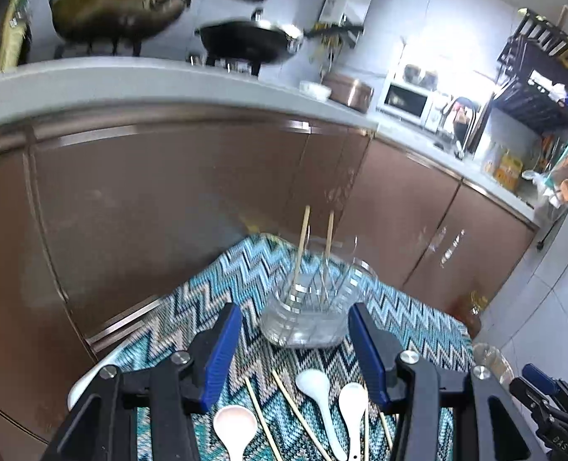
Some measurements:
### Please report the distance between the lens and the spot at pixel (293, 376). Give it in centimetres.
32.8

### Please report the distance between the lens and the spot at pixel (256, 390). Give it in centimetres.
29.6

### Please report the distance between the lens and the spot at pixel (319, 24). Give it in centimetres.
111.2

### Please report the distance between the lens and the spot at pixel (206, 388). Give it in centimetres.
6.6

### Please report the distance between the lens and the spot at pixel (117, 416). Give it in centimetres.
4.8

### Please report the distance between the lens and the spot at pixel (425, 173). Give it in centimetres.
98.2

